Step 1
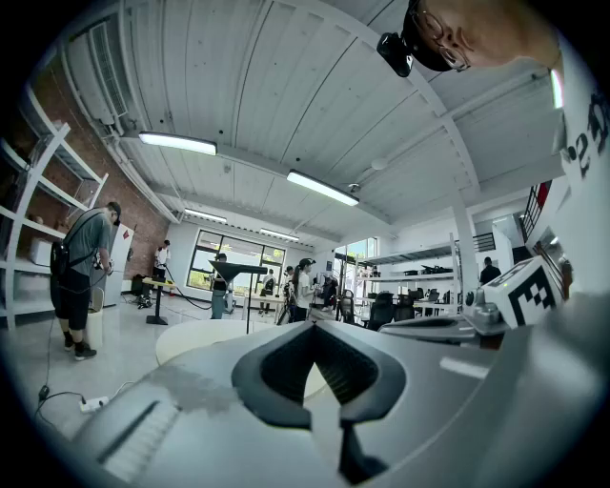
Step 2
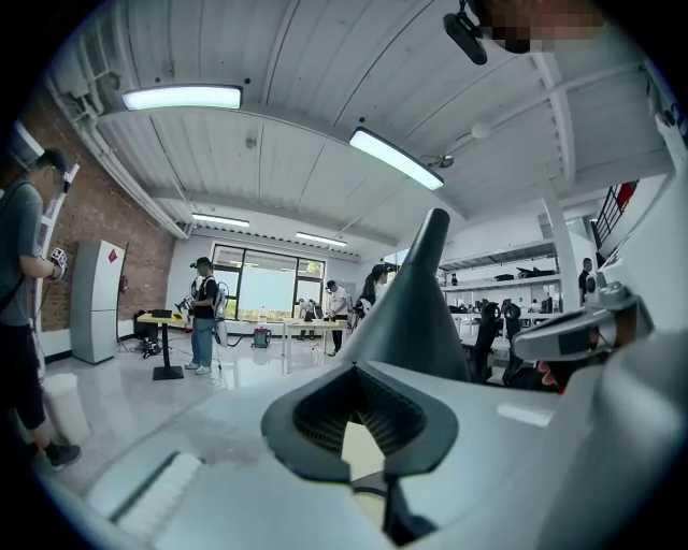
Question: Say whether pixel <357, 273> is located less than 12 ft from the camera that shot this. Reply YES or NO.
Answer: NO

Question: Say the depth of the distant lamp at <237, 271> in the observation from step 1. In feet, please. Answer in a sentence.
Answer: The camera depth at the distant lamp at <237, 271> in the observation from step 1 is 2.0 ft.

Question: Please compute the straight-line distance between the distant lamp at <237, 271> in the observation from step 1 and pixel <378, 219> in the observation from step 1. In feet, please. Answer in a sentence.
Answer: The distance separating the distant lamp at <237, 271> in the observation from step 1 and pixel <378, 219> in the observation from step 1 is roughly 8.6 ft.

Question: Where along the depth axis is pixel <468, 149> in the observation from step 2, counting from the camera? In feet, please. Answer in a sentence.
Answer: Pixel <468, 149> in the observation from step 2 lies at roughly 3.9 ft from the camera.

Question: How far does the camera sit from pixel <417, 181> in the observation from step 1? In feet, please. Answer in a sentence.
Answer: The estimated depth of pixel <417, 181> in the observation from step 1 from the camera is 5.5 ft.

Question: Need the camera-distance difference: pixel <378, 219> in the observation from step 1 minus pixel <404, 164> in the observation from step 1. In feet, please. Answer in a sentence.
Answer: The difference in camera distance, pixel <378, 219> in the observation from step 1 minus pixel <404, 164> in the observation from step 1, is 3.5 ft.

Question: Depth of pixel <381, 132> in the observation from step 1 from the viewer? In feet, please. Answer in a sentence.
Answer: The camera depth at pixel <381, 132> in the observation from step 1 is 3.8 ft.

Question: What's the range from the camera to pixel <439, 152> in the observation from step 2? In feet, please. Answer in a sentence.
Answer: The distance from the camera to pixel <439, 152> in the observation from step 2 is 4.3 ft.

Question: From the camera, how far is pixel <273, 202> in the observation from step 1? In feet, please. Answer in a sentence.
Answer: The distance from the camera to pixel <273, 202> in the observation from step 1 comes out to 9.3 ft.

